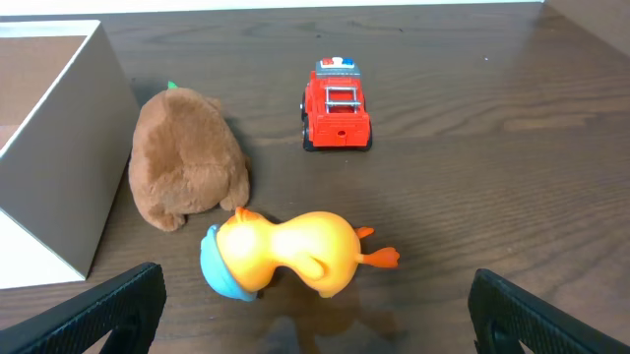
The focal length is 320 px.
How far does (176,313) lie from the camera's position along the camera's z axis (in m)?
0.21

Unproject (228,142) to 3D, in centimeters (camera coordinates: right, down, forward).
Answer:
(-6.0, -2.4, 23.1)

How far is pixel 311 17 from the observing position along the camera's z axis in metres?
0.52

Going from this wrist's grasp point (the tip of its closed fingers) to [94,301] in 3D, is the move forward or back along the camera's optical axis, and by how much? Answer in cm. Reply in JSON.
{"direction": "back", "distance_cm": 2.2}

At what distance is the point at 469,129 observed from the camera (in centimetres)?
34.1

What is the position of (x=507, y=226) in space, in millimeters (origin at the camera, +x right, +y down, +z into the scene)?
(160, 42, 260)

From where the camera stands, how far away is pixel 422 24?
0.51 m

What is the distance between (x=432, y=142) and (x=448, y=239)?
0.376 feet

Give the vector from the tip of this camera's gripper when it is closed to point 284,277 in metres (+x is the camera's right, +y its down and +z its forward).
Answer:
(-0.019, 0.038, 0.132)

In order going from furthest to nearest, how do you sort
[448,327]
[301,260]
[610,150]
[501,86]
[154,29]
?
[154,29], [501,86], [610,150], [448,327], [301,260]

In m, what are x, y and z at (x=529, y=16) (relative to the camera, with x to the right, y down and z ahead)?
(0.377, -0.278, 0.549)

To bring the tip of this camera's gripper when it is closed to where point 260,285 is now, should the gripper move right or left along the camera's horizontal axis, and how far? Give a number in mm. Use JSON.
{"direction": "left", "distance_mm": 32}

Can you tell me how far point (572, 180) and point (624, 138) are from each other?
0.11 meters

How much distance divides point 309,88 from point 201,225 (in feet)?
0.53

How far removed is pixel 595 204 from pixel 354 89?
0.23 meters

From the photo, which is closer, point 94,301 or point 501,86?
point 94,301

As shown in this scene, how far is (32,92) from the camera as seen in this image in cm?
31.2

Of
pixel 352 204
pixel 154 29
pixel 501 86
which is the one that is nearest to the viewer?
pixel 352 204

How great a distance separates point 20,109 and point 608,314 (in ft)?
1.74

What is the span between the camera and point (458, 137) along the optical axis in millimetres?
332

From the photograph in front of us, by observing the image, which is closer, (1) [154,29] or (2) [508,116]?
(2) [508,116]

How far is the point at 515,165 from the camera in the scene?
0.31 meters

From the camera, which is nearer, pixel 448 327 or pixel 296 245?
pixel 296 245

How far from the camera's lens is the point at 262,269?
0.19m

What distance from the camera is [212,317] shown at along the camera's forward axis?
0.21m

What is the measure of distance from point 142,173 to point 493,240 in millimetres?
264

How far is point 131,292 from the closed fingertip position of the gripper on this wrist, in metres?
0.05
